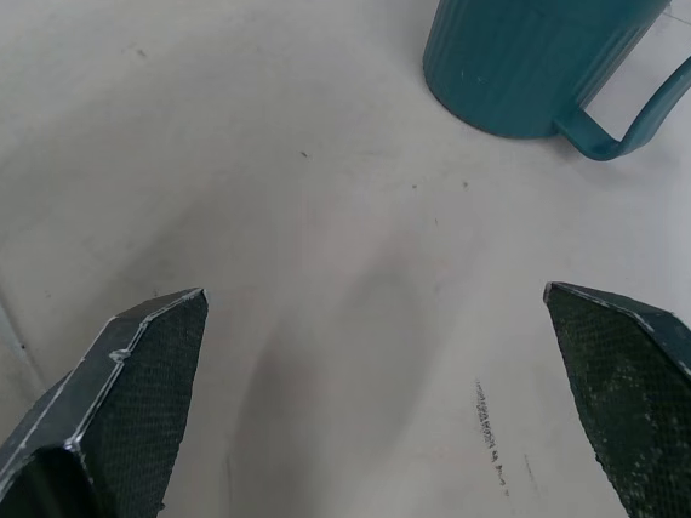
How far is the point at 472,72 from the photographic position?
174mm

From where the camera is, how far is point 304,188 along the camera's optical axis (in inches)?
6.26

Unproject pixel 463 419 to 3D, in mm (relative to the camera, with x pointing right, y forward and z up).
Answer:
(31, 128, -42)

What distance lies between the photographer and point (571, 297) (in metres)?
0.09

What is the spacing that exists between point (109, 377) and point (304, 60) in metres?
0.16

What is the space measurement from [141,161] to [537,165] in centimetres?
14.3

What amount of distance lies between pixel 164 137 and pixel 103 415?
0.399ft

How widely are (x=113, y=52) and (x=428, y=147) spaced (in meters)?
0.12

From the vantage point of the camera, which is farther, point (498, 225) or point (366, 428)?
point (498, 225)

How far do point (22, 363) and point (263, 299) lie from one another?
0.204ft

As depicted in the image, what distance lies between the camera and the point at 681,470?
6.5 centimetres

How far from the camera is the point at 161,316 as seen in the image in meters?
0.08

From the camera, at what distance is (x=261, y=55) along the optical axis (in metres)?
0.19

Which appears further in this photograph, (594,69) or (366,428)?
(594,69)

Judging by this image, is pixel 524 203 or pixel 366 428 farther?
pixel 524 203

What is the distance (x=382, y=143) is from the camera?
17.6 cm

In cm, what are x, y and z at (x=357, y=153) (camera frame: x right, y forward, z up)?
(0.4, 17.1, 3.8)

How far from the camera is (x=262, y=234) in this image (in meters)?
0.15

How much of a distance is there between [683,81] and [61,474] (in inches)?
7.55

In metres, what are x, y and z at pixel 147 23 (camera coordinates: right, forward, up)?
(-0.080, 0.188, 0.096)

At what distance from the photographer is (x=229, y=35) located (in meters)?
0.19
